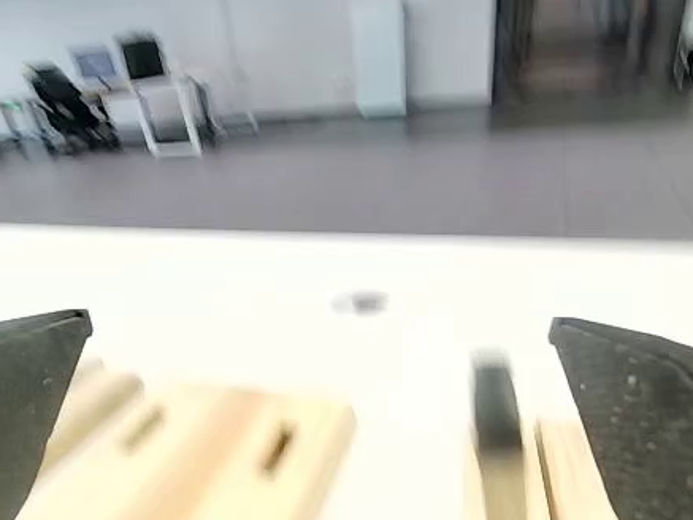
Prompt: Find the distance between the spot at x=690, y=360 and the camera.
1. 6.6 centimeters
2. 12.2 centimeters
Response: 1.

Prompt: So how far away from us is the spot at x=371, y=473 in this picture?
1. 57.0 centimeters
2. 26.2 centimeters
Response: 2.

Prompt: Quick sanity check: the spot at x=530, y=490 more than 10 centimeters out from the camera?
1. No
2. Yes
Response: 2.

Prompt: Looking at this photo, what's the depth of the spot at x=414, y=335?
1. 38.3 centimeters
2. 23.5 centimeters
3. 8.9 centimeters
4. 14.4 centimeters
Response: 1.

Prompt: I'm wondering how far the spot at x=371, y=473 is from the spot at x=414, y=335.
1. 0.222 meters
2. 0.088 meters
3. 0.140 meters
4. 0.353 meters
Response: 3.

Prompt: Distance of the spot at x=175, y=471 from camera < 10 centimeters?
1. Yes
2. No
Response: 2.

